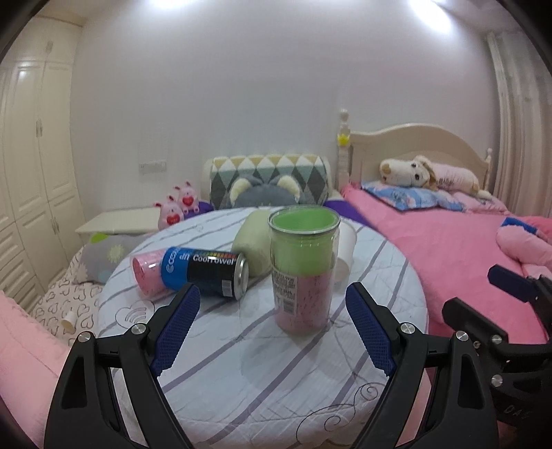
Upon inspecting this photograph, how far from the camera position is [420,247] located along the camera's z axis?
631 mm

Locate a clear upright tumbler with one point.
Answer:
[303, 269]

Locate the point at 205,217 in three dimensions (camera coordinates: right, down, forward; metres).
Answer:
(-0.177, -0.026, 0.554)

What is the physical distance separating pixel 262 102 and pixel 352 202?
0.794m

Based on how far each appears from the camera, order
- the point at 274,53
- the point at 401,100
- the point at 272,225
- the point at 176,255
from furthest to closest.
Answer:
the point at 401,100 > the point at 274,53 > the point at 176,255 > the point at 272,225

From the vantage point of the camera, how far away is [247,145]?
1.251 meters

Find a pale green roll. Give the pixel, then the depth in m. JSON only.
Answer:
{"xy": [251, 243], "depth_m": 0.302}

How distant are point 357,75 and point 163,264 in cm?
145.1

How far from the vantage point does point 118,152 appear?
48.27 inches

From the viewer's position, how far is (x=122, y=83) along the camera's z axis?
3.254 feet

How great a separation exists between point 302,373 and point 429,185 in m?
1.346

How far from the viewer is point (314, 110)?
114.5 cm

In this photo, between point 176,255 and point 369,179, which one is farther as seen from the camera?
point 369,179

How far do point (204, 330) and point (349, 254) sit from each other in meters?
0.218

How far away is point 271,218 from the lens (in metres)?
0.196

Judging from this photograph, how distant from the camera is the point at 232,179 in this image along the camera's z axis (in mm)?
1143

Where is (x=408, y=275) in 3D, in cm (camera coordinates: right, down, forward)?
(22.7, 8.0, 29.6)

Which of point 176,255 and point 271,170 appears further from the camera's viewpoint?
point 271,170

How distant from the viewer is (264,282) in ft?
1.008
